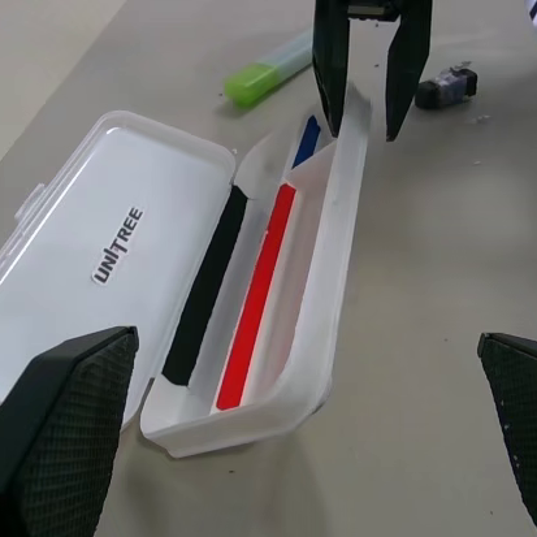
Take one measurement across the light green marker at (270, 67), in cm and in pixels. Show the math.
Actual size: about 2.4 cm
Opposite edges: (265, 58), (281, 84)
Size in pixels = sqrt((281 - 265)^2 + (84 - 58)^2) = 31 px
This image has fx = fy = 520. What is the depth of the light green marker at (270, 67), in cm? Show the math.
Distance from the camera = focal length * actual size / size in pixels = 520 * 2.4 / 31 = 40.3 cm
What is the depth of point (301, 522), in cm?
17.9
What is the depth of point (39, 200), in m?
0.24
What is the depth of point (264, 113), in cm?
36.0
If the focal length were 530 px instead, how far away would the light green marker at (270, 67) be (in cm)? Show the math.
Distance from the camera = focal length * actual size / size in pixels = 530 * 2.4 / 31 = 41.0 cm
